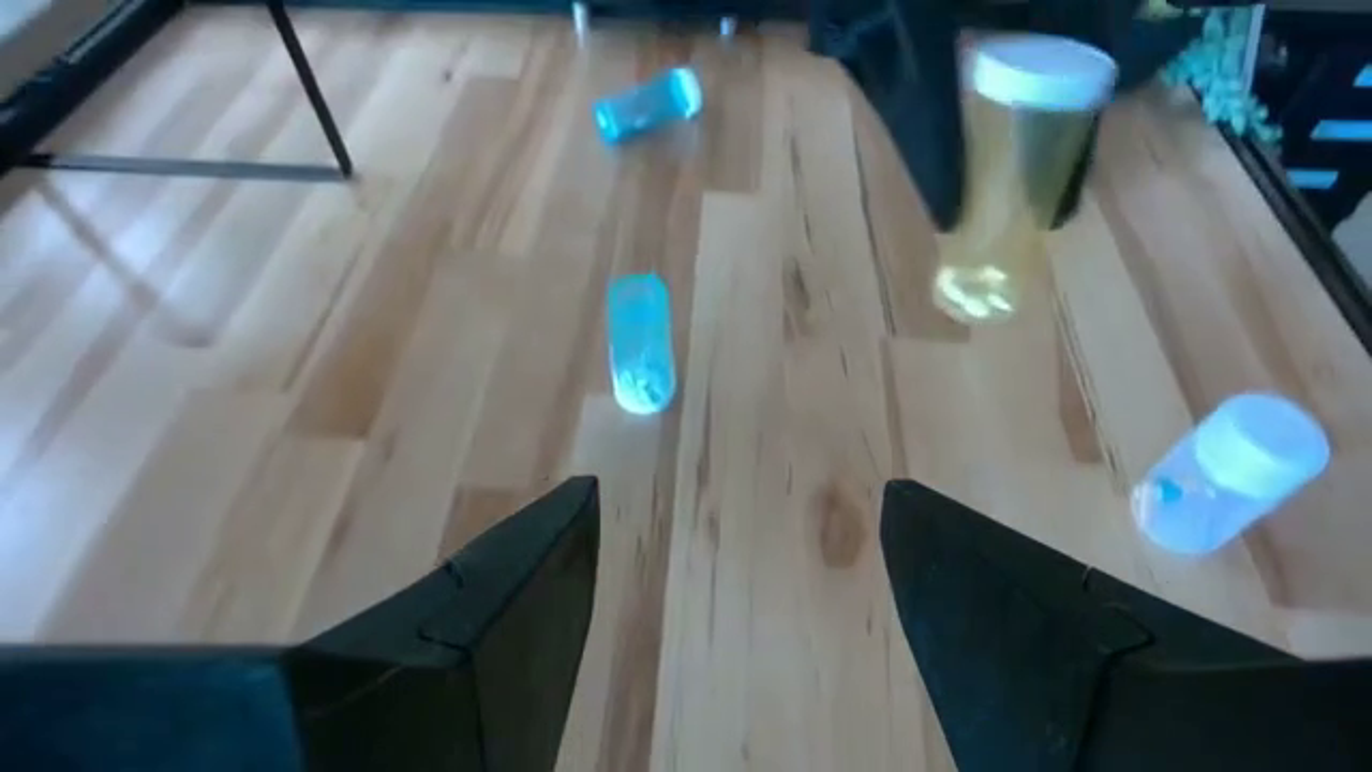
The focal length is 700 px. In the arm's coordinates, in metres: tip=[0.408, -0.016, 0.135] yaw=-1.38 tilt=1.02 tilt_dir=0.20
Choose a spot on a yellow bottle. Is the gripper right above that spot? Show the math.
Yellow bottle: at (1027, 159)
Going straight down, the gripper lands at: (729, 732)
Offset right in the picture ≈ 0.073 m
Offset up in the picture ≈ 0.096 m
Picture right, in the arm's axes = (cos(yaw), sin(yaw)) = (cos(-1.38), sin(-1.38)) = (0.190, -0.982)
Picture up, in the arm's axes = (-sin(yaw), cos(yaw)) = (0.982, 0.190)
Move = offset right × picture right + offset up × picture up = 0.073 × (0.190, -0.982) + 0.096 × (0.982, 0.190) = (0.108, -0.053) m
Goal = tip + move = (0.408, -0.016) + (0.108, -0.053) = (0.516, -0.069) m
Distance to move = √(0.108² + (-0.053)²) = 0.120 m
Lined up (within 0.02 m)? 0.120 ≥ 0.02, so no
